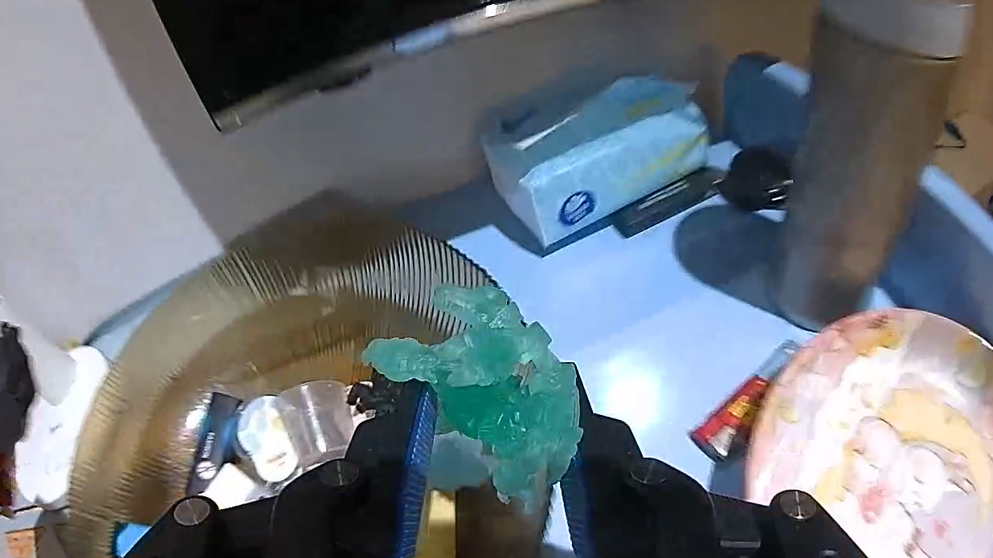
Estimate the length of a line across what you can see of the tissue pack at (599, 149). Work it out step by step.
Real size ≈ 7.3 cm
Edge pixels: (579, 101), (623, 208)
Apparent size = √((623 − 579)² + (208 − 101)²) = 116 px
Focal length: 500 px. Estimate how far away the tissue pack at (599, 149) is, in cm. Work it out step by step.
Depth = focal length × real size ÷ apparent size = 500 × 7.3 ÷ 116 = 31.5 cm
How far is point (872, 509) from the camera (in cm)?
15.4
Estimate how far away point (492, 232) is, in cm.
34.5
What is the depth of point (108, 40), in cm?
22.5
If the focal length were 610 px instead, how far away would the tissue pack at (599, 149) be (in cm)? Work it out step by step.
Depth = focal length × real size ÷ apparent size = 610 × 7.3 ÷ 116 = 38.4 cm
